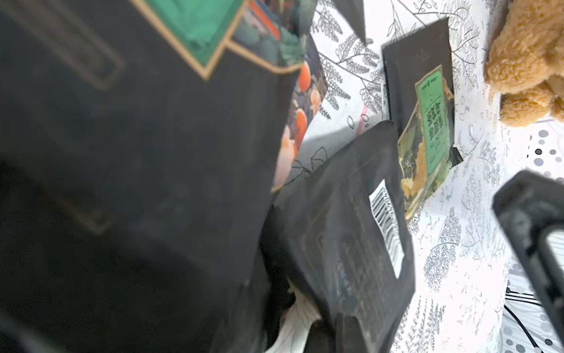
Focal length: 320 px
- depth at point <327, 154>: 11.7 centimetres.
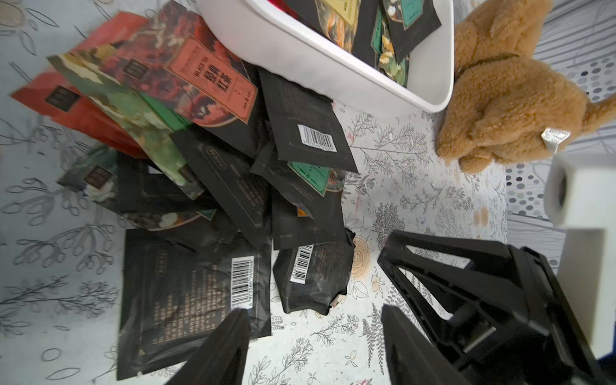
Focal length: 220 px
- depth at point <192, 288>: 14.0 centimetres.
